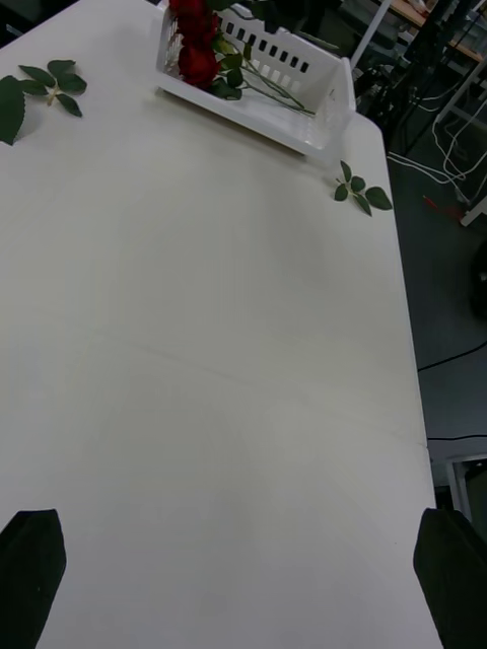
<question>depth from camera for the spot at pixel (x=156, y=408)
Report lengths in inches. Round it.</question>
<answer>Estimated at 15 inches.</answer>
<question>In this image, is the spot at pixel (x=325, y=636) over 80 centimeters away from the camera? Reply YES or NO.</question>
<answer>NO</answer>
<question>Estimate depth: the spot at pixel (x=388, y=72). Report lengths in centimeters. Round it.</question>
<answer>Its depth is about 112 centimeters.</answer>
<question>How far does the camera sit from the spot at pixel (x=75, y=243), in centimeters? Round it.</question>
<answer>It's 45 centimeters away.</answer>
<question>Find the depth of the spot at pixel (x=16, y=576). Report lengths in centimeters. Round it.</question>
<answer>Somewhere near 8 centimeters.</answer>
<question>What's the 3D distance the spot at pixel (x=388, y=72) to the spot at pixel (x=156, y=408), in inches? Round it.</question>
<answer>About 47 inches apart.</answer>
